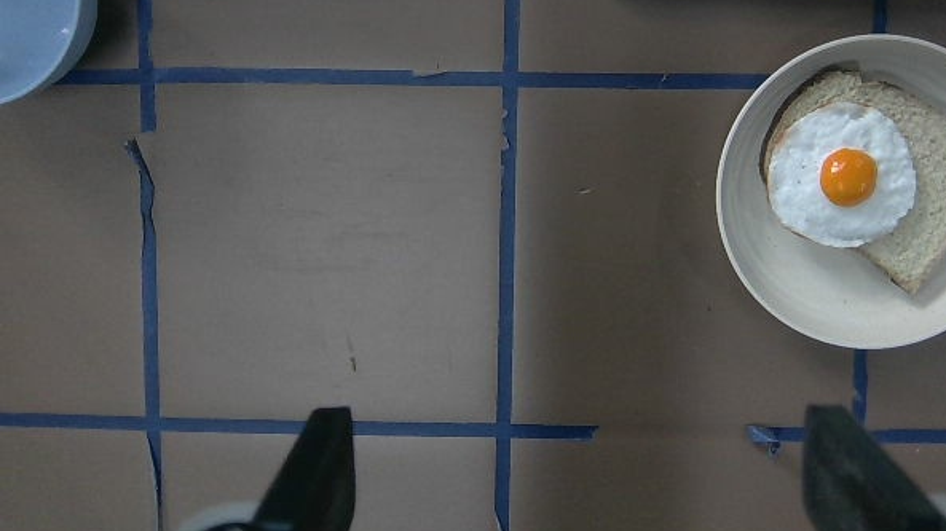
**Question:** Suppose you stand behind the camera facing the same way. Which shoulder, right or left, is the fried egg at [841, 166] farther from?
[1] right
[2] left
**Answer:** 2

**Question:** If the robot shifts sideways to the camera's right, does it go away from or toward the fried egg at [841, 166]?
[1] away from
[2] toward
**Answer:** 2

